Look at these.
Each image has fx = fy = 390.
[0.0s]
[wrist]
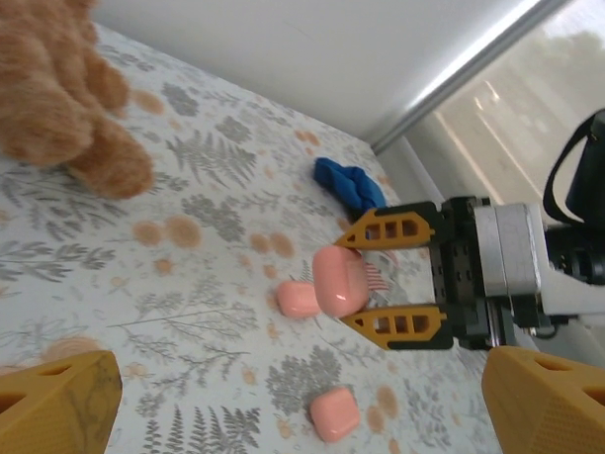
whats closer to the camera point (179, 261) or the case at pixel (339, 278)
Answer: The case at pixel (339, 278).
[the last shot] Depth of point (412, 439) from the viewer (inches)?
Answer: 19.1 in.
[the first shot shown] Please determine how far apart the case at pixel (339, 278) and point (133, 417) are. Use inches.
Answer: 7.4 in.
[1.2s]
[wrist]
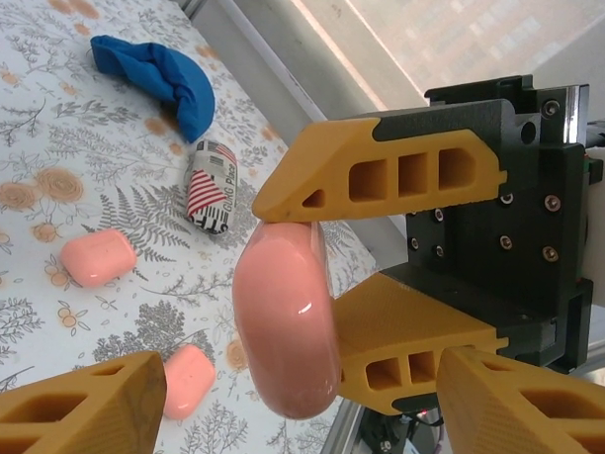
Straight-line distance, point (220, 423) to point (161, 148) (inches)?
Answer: 12.9 in.
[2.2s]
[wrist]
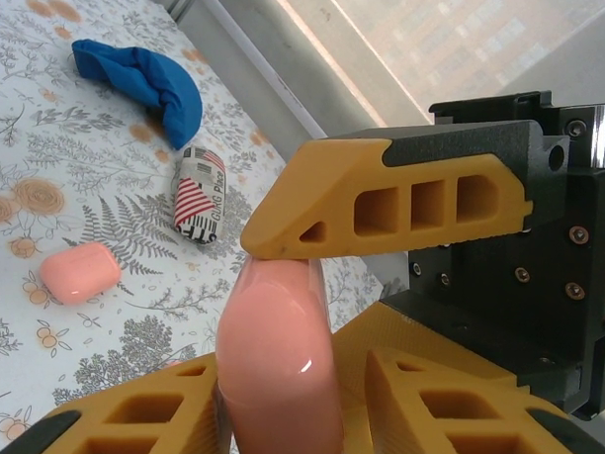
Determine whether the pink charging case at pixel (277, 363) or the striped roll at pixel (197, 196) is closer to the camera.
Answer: The pink charging case.
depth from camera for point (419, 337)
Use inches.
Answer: 5.1 in.
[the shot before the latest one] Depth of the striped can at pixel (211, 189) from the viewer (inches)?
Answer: 18.5 in.
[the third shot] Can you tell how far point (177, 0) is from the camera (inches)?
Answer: 30.2 in.
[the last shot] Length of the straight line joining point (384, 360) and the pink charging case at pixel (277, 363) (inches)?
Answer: 1.1 in.
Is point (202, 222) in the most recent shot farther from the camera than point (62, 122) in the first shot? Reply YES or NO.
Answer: YES.
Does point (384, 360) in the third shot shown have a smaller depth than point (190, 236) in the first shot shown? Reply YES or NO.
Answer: YES.
